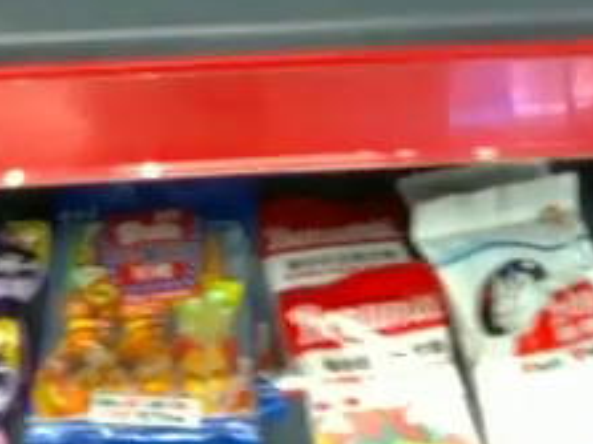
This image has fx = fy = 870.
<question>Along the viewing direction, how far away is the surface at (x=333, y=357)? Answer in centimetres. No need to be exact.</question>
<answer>64</answer>
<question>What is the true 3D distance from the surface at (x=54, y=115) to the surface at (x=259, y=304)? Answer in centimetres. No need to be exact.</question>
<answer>42</answer>
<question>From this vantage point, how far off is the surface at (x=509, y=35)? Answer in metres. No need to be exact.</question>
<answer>0.29</answer>
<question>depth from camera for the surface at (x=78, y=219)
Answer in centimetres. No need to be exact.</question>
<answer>70</answer>
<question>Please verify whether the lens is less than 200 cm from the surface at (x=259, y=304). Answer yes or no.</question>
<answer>Yes</answer>
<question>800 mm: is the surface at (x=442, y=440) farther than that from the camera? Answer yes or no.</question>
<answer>No</answer>
